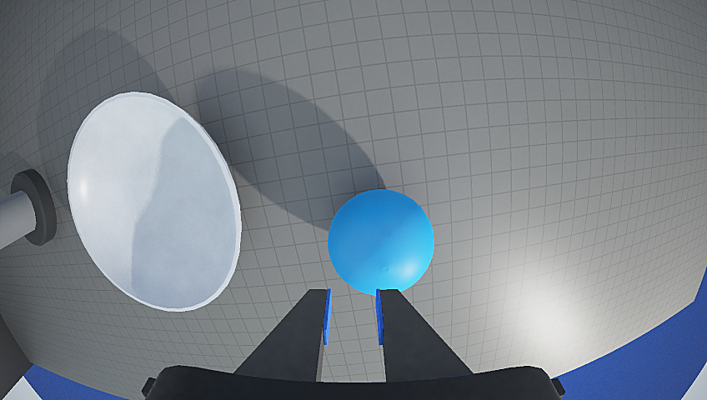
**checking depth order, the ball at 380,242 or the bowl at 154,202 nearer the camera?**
The nearer one is the ball.

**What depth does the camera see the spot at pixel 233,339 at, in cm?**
Estimated at 25.9cm.

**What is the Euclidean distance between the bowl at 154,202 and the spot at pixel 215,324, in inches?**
Around 5.1in, point to point.

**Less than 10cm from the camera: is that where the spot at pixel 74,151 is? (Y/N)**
N.

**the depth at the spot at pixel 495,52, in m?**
Depth: 0.182m.

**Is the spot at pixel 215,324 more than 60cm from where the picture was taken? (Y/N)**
N.

